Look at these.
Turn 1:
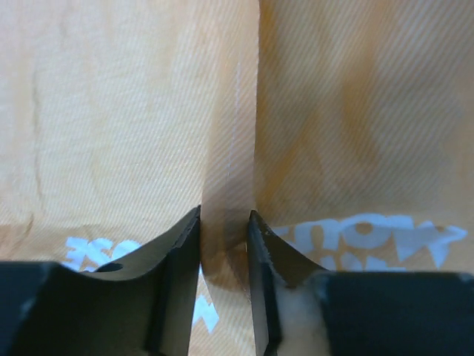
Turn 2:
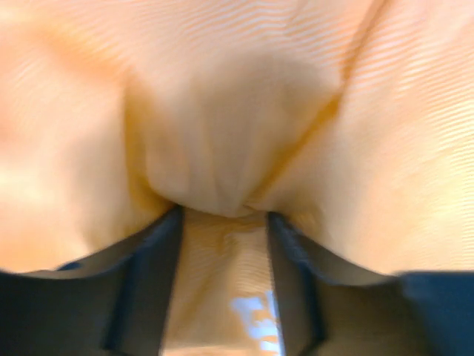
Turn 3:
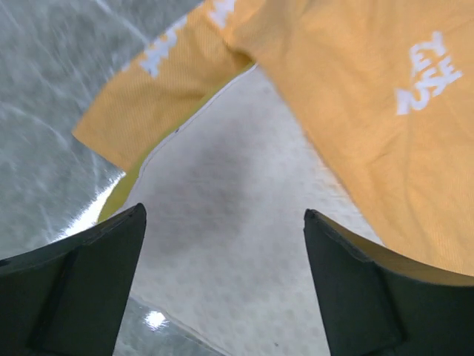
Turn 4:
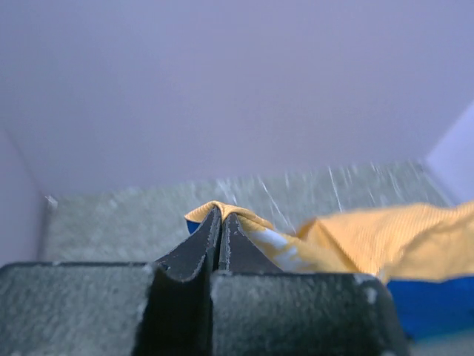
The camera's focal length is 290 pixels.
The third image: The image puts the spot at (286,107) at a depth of 0.236 m.
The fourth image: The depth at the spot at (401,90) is 0.753 m.
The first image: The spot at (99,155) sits 0.184 m from the camera.
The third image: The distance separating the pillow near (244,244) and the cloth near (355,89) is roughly 0.164 m.
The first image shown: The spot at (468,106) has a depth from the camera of 0.121 m.
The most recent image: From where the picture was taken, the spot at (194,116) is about 0.658 m away.
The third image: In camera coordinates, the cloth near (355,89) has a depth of 0.251 m.
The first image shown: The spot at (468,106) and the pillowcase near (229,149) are 0.104 m apart.
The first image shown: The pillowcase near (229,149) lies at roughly 0.140 m from the camera.
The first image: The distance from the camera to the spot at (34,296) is 0.032 m.
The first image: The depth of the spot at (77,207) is 0.211 m.
